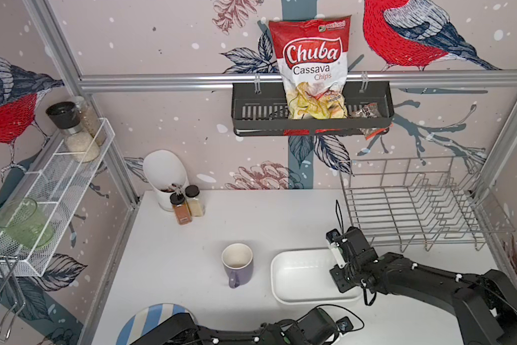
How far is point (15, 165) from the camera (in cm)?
77.5
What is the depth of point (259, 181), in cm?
124.7
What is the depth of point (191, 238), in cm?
114.7
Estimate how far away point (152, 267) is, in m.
1.062
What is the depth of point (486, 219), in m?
1.217
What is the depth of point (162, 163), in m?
1.128
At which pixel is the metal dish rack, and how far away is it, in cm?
(430, 203), 112.9 cm
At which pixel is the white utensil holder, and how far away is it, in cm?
(167, 172), 112.9 cm
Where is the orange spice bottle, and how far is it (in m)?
(184, 215), 1.130 m
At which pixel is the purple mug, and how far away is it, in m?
(237, 258), 0.988 m
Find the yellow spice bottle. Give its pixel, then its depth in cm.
(197, 207), 114.7 cm
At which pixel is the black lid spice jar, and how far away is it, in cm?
(66, 116), 79.9 cm
